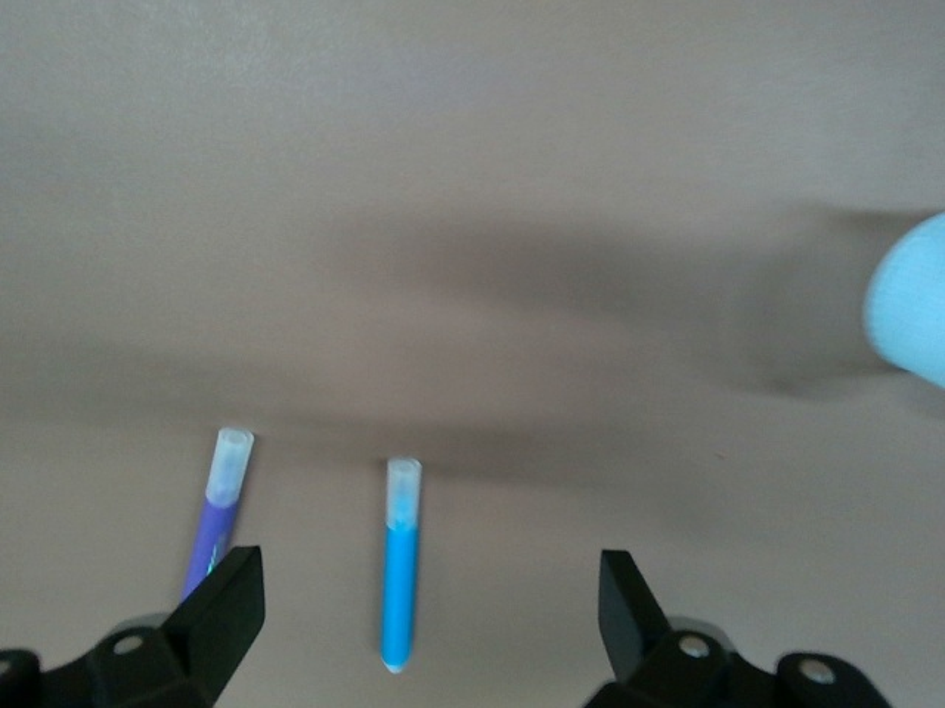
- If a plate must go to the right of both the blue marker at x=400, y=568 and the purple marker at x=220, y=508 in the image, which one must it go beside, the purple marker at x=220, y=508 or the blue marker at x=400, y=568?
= the blue marker
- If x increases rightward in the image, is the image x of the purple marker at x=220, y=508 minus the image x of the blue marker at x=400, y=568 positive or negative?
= negative
